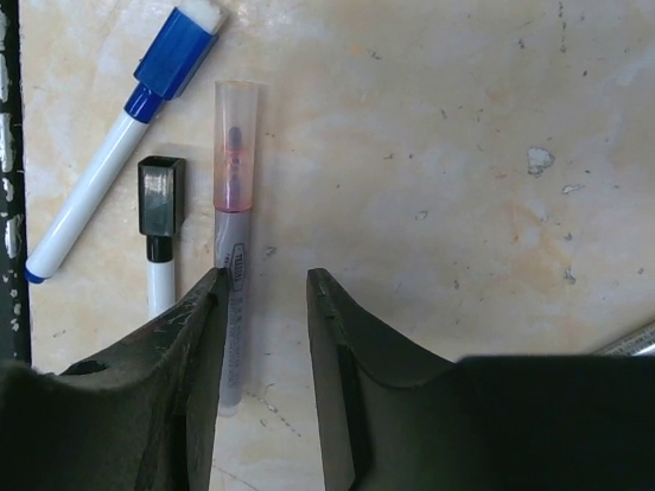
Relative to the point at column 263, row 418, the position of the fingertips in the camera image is higher.
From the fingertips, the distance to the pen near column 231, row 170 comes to 35 millimeters.
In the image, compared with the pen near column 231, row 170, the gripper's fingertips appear lower.
